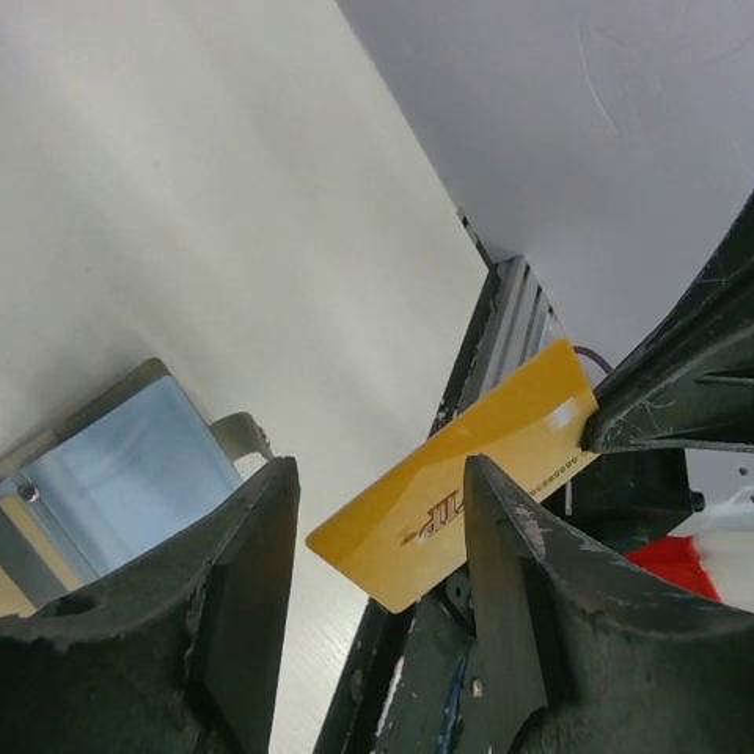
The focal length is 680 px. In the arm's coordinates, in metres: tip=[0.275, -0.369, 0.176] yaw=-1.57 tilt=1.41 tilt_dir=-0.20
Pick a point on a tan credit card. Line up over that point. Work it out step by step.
Tan credit card: pixel (393, 538)
Where the gripper would land: (33, 551)
Offset right in the image ≈ 0.039 m
Offset up in the image ≈ -0.006 m
Image right, in the arm's axes = (cos(yaw), sin(yaw)) = (cos(-1.57), sin(-1.57)) = (0.001, -1.000)
Image up, in the arm's axes = (-sin(yaw), cos(yaw)) = (1.000, 0.001)
Move = offset right × image right + offset up × image up = 0.039 × (0.001, -1.000) + (-0.006) × (1.000, 0.001) = (-0.006, -0.039) m
Goal = tip + move = (0.275, -0.369) + (-0.006, -0.039) = (0.269, -0.408) m
Length of the move = √((-0.006)² + (-0.039)²) = 0.039 m
Already lined up (within 0.02 m)? 0.039 ≥ 0.02, so no
